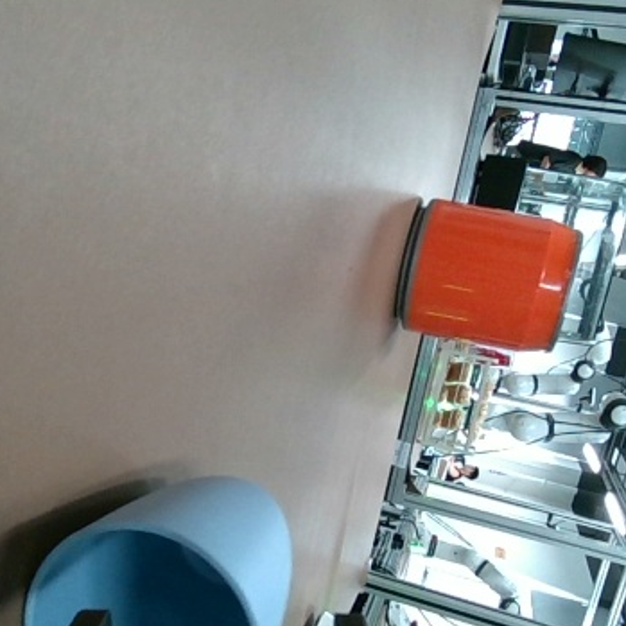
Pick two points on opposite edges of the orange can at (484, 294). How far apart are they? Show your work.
Real span: about 17.2 cm
Edges: (476, 341), (499, 211)
Span in pixels = sqrt((499 - 476)^2 + (341 - 211)^2) = 132 px
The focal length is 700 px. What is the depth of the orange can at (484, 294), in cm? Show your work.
Depth = focal length * real span / span in pixels = 700 * 17.2 / 132 = 91.2 cm
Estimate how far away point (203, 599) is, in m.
0.256
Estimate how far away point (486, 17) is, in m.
1.187
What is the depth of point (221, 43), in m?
0.254
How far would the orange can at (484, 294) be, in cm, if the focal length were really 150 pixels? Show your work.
Depth = focal length * real span / span in pixels = 150 * 17.2 / 132 = 19.5 cm
